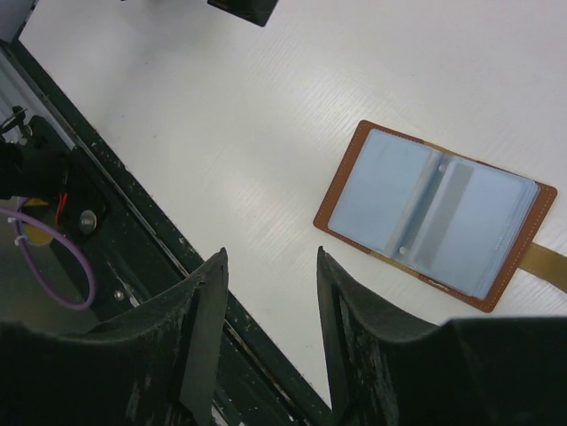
Prompt: If the hand keeps moving straight where it points, how far until the fingertips are level with the wallet at 449,217? Answer in cm.
Response: around 8.8 centimetres

Prompt: the depth at the tan strap at 542,262? Answer in cm.
Response: around 25.1 centimetres

Prompt: Does the wallet at 449,217 sit on the left-hand side of the gripper in this picture? Yes or no?
Response: no

